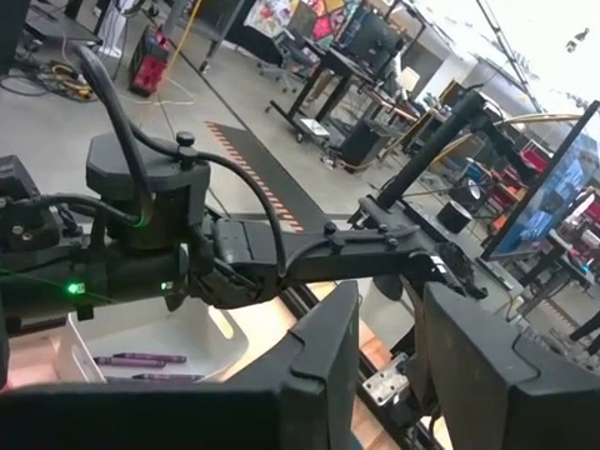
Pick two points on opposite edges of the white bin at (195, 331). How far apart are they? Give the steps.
Real size ≈ 21.5 cm
Edge pixels: (61, 341), (246, 339)
Size in the image = √((246 - 61)² + (341 - 339)²) = 185 px
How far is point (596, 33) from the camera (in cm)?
420.1
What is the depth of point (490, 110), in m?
1.063
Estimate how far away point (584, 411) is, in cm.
4.4
